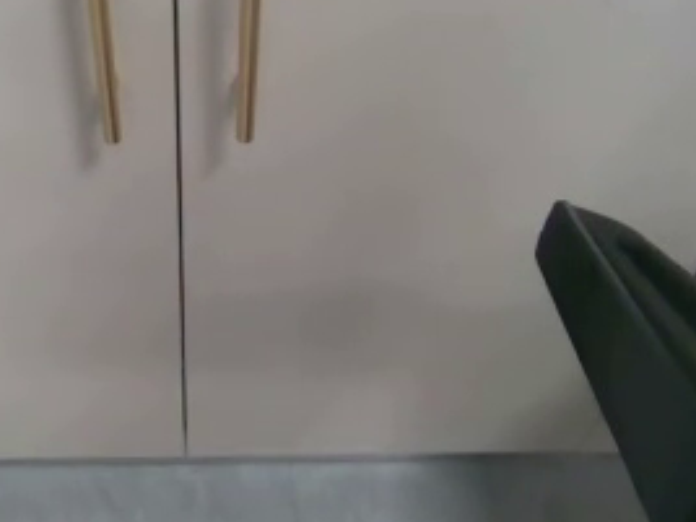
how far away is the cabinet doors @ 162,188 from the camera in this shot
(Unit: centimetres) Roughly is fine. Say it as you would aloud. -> Fifty-four centimetres
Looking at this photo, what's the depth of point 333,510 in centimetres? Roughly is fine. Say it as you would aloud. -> Ninety-two centimetres
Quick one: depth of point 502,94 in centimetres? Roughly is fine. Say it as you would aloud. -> Fifty-four centimetres
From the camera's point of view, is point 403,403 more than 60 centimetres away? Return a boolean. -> True
